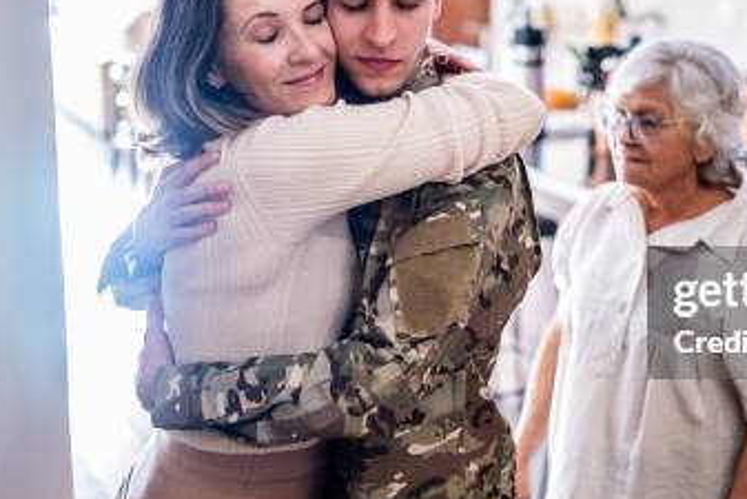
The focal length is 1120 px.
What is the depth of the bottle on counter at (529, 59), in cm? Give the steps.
Endpoints: (529, 12), (527, 86)
Physical size ≈ 24.3 cm
Apparent size = √((529 − 527)² + (86 − 12)²) = 74 px
Depth = focal length × physical size / apparent size = 1120 × 24.3 / 74 = 367.8 cm
